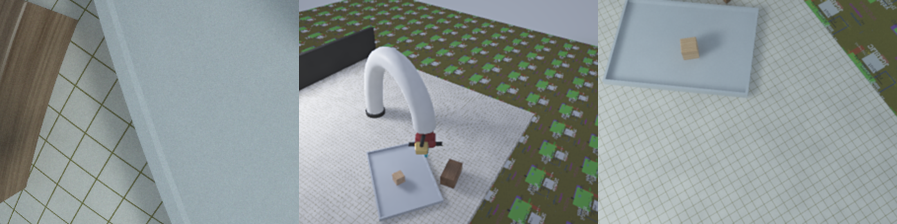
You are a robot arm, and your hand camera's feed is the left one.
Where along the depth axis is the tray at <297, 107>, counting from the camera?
12.8 cm
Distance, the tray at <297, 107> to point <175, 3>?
6.9 cm
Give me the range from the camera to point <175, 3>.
13.5 cm
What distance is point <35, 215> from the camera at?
16.5 cm
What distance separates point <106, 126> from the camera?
15.0 cm
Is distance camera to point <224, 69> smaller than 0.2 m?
yes
